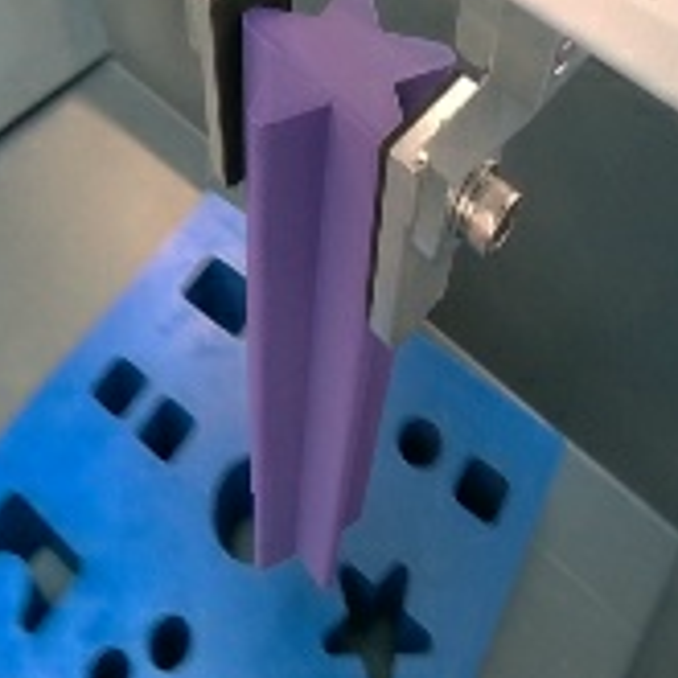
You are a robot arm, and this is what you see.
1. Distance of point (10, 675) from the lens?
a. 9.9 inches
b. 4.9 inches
a
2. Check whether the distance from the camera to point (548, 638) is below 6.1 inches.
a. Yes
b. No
b
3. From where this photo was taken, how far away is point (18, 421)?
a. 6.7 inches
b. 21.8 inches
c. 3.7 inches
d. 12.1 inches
d
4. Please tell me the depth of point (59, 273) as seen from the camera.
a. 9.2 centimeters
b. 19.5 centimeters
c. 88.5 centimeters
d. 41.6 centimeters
d
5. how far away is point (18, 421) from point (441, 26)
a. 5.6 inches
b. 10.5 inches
b
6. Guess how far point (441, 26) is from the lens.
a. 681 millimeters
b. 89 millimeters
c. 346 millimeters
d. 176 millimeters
c
